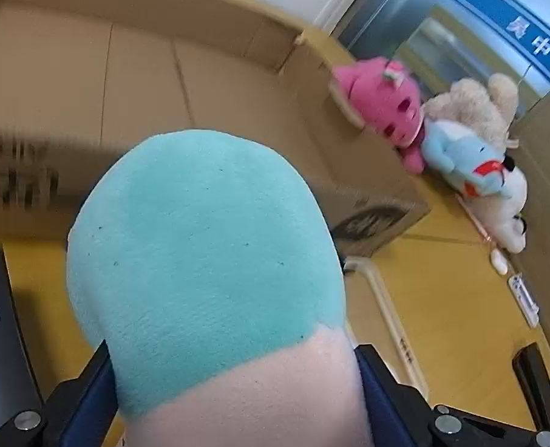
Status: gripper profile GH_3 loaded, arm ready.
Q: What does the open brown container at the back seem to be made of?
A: Cardboard
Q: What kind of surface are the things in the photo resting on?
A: They are on a yellowish-brown tabletop.
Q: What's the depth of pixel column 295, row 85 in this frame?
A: 488 millimeters
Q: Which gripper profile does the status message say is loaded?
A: GH_3
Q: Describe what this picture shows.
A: A soft teal and pale pink object is up close between dark gripper fingers, with an open brown box behind it and a group of stuffed toys at the upper right.
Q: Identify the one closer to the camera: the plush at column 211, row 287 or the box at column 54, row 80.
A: the plush
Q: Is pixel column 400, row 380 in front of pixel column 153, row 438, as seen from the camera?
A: nope
